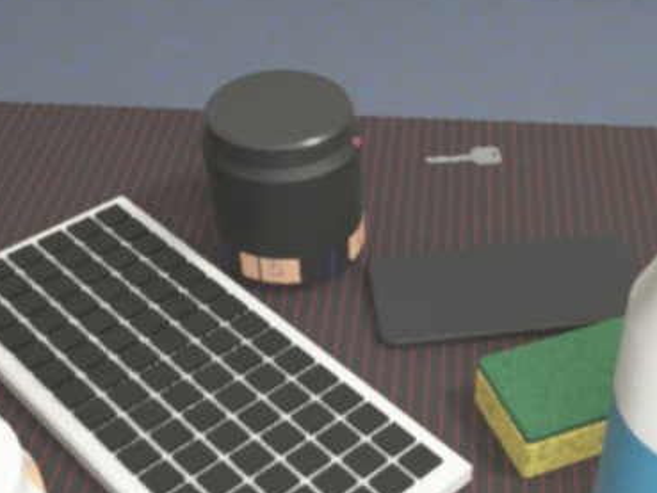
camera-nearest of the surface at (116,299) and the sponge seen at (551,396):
the sponge seen at (551,396)
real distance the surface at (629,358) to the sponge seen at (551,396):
0.187 m
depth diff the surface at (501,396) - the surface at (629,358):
0.185 m
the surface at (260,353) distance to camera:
0.589 m
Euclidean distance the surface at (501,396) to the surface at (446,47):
1.665 m
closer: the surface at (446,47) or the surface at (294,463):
the surface at (294,463)
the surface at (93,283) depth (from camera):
0.639 m
